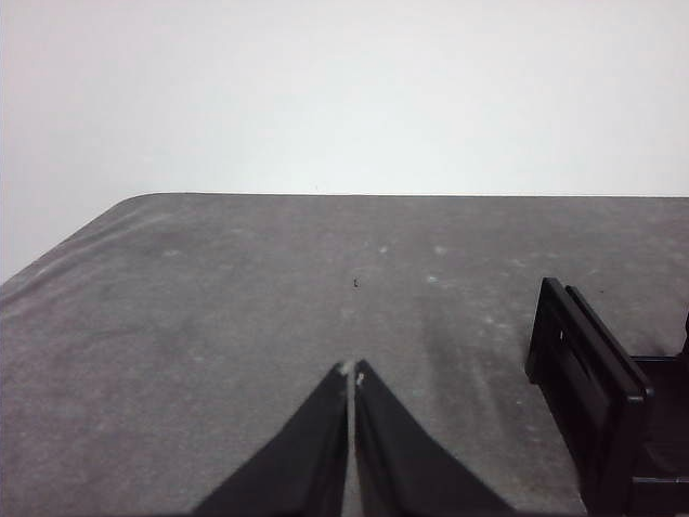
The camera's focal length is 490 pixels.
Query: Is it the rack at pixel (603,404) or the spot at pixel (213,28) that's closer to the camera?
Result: the rack at pixel (603,404)
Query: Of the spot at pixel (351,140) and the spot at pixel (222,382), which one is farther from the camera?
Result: the spot at pixel (351,140)
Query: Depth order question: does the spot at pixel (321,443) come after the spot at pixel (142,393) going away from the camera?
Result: no
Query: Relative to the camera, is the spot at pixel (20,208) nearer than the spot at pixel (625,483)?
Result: no
